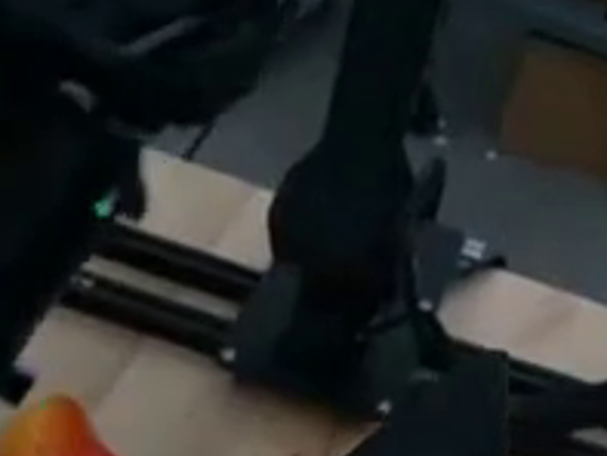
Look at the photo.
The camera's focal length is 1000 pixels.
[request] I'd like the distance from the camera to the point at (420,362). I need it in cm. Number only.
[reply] 69.2
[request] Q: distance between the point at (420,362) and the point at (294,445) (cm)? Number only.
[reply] 10.2
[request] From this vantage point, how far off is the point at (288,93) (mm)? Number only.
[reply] 2569
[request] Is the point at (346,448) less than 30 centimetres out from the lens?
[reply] no
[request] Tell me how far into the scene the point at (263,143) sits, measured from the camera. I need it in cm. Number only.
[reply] 239.0
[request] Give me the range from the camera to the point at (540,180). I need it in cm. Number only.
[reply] 250.0
